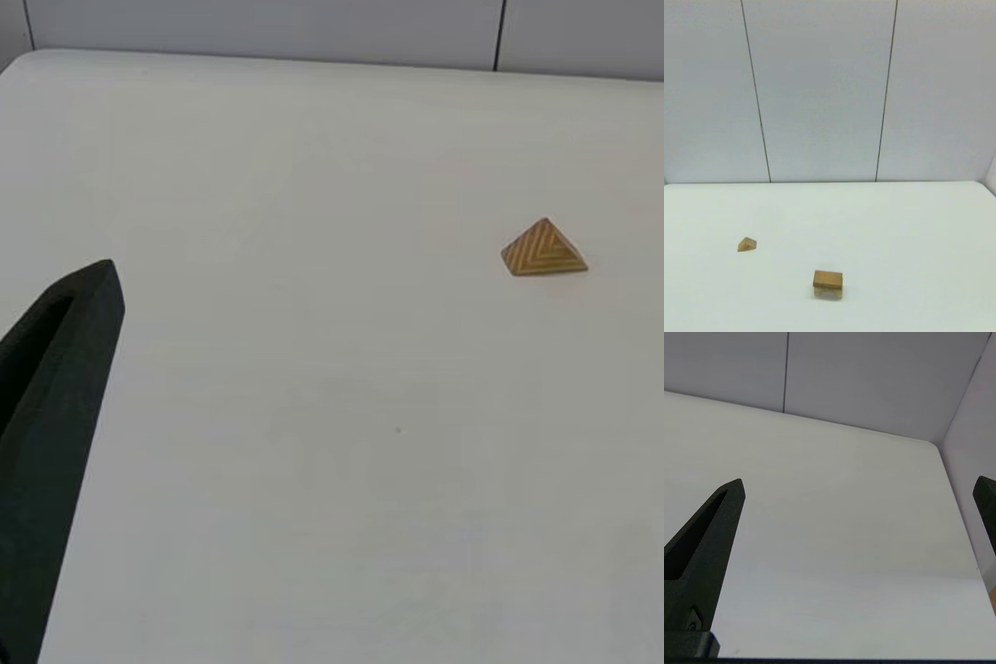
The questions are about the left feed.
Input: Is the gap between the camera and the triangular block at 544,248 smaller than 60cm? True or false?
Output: True.
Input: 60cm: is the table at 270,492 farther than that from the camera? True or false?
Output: False.
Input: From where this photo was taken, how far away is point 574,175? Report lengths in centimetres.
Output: ~57.5cm.
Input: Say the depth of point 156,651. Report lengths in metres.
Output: ~0.306m.
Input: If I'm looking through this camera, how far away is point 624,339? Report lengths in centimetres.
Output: ~44.1cm.
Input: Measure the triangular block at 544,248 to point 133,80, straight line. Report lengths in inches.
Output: ~14.8in.
